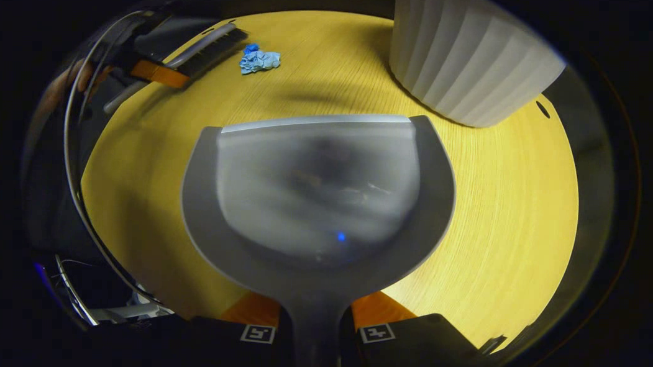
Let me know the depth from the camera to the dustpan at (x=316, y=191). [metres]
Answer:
Around 0.155 m.
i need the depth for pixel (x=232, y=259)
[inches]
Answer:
Around 4.5 in.
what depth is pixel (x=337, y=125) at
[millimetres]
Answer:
Around 164 mm.
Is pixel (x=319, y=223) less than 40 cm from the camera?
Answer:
Yes.
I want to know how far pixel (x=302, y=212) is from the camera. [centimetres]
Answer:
Around 15.1 cm.
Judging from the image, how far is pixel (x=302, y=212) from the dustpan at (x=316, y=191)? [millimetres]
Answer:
Around 21 mm.
